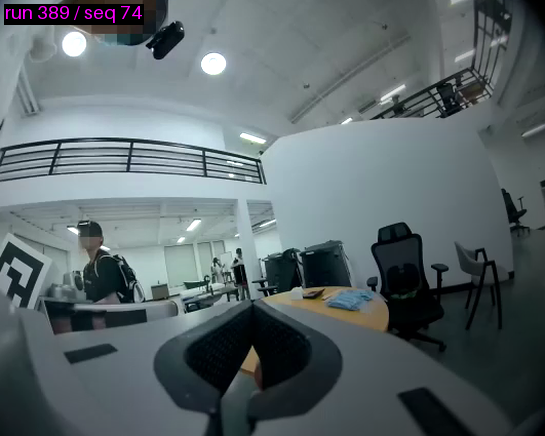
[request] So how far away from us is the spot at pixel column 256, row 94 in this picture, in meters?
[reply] 4.25 metres
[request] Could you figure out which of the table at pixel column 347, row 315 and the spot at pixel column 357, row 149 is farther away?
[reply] the spot at pixel column 357, row 149
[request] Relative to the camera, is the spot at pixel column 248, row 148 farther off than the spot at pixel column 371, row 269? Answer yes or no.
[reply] yes
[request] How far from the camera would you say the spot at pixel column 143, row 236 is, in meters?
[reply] 3.88 metres
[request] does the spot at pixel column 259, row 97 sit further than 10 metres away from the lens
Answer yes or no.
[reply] no
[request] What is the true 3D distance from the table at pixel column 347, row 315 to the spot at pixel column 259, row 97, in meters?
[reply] 5.85 metres
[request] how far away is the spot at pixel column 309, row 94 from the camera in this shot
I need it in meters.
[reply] 4.84 metres
